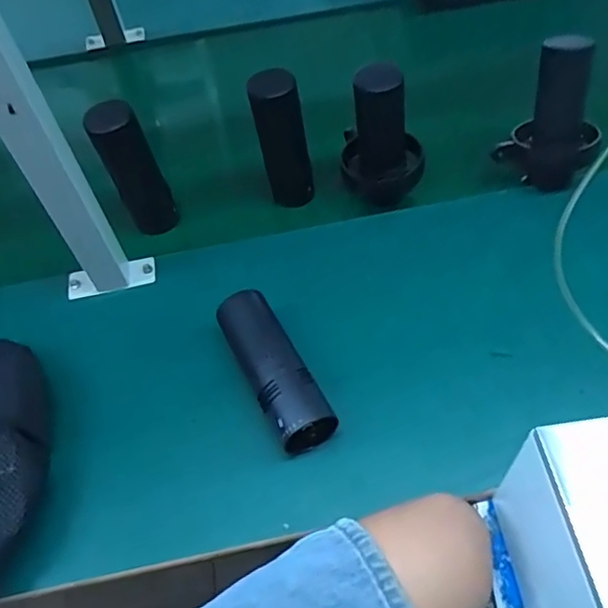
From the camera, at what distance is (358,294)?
0.653 metres

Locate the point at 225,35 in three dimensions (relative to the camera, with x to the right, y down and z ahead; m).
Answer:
(-0.139, -0.475, 1.021)

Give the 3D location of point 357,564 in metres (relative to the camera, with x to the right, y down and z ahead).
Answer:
(0.037, 0.180, 0.399)

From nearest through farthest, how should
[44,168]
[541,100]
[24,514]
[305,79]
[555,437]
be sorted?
[555,437] < [24,514] < [44,168] < [541,100] < [305,79]

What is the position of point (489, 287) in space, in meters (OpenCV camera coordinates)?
(0.200, -0.018, 0.619)

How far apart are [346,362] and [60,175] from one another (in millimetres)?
341

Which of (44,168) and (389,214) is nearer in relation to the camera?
(44,168)

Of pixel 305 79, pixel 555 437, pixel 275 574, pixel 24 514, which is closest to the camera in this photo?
pixel 555 437

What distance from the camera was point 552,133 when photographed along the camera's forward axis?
68.8cm

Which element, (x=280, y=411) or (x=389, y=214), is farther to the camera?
(x=389, y=214)

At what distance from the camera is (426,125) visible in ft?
3.013

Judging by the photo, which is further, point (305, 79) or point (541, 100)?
point (305, 79)

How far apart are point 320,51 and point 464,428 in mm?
839

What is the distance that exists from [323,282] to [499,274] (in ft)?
0.637

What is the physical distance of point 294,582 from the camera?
402 millimetres

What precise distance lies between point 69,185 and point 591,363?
526 millimetres

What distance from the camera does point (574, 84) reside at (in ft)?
2.114

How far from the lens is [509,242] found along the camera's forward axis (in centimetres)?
64.3

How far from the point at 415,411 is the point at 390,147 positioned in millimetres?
313

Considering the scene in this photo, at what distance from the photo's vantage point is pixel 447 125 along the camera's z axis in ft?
3.079

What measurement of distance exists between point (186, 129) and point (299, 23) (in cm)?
37.0

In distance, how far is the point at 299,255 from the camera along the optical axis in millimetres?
681

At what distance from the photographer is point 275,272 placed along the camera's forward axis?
679 mm
